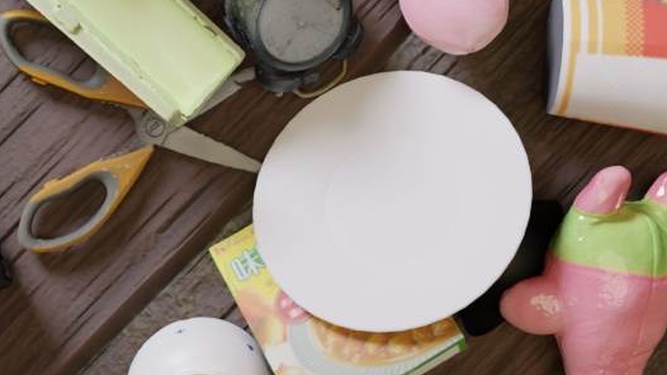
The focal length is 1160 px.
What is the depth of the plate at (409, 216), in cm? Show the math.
Edges: (251, 202), (532, 200)
Real size ≈ 20.8 cm
Size in pixels = sqrt((532 - 251)^2 + (202 - 200)^2) = 281 px
Distance = focal length * real size / size in pixels = 1160 * 20.8 / 281 = 85.9 cm
